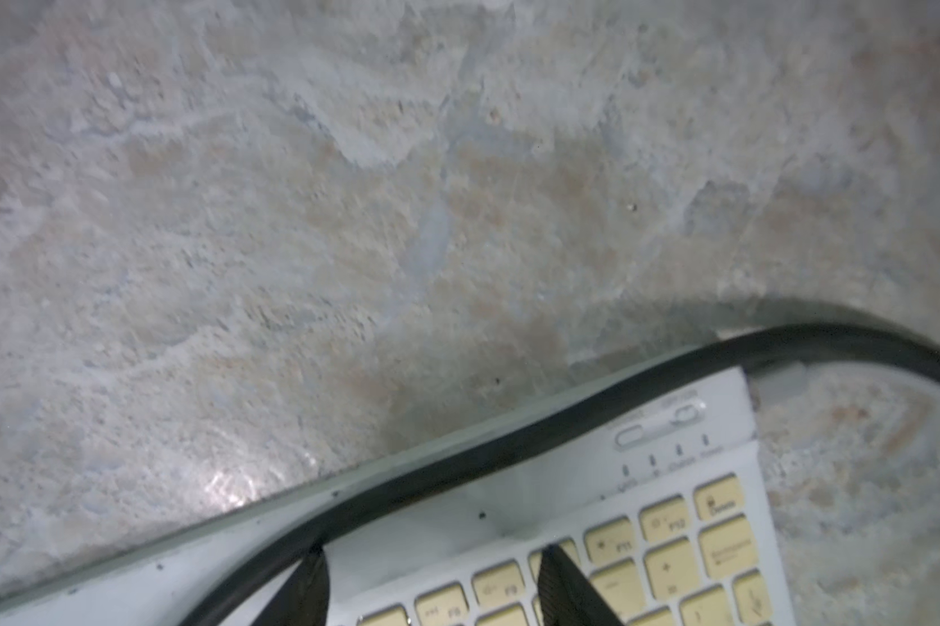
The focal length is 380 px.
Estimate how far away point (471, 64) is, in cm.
10.3
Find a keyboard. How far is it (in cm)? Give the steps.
Location: (668, 539)
Edges: (379, 522), (771, 522)
Size in pixels = 771 - 379 = 392 px
Real size ≈ 12.2 cm
Distance = focal length * real size / size in pixels = 380 * 12.2 / 392 = 11.8 cm
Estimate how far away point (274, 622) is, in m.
0.069
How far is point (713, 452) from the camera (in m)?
0.115
